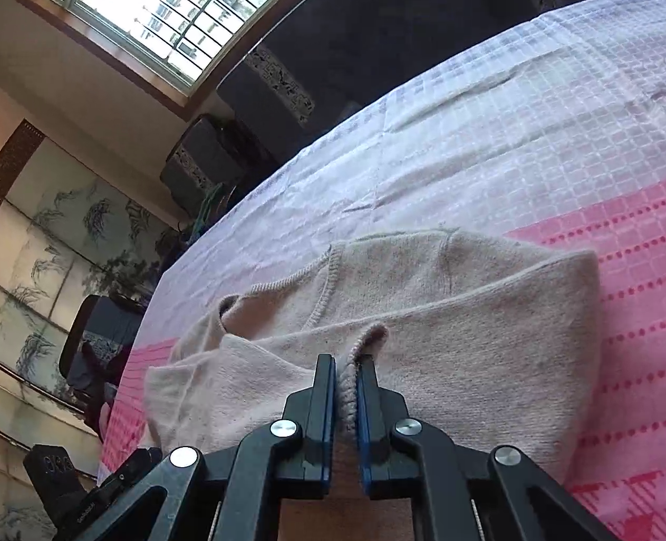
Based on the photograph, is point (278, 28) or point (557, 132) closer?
point (557, 132)

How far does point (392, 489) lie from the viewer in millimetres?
64

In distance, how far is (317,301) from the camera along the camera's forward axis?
0.782 feet

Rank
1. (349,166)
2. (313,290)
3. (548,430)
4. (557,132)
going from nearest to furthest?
(548,430), (557,132), (313,290), (349,166)

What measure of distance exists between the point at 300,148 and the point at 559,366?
1277mm

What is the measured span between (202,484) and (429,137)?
0.287 metres

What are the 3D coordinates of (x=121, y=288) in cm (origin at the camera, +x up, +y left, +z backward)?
(-10.4, 135.0, -175.7)

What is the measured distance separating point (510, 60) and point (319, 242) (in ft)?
0.882

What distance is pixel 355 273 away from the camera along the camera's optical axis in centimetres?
22.0

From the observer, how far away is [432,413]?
12.1 cm

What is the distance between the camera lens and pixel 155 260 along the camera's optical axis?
191.8 cm

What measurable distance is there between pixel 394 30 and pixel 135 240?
187.5cm

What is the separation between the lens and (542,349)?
10.1cm

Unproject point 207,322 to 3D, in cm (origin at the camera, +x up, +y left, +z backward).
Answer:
(-6.0, 14.5, -35.4)

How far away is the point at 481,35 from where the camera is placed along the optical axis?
0.683m

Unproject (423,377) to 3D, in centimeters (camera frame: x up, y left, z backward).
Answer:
(-4.7, -4.0, -13.4)

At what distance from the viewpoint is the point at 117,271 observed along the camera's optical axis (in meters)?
1.742

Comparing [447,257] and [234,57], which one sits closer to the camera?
[447,257]

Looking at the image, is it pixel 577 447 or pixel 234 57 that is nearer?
pixel 577 447

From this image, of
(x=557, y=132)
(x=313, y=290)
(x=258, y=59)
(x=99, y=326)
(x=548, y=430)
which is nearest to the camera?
(x=548, y=430)

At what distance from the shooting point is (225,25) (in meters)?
1.239

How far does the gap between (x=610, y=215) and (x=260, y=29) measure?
4.770ft

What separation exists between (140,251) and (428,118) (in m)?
2.064
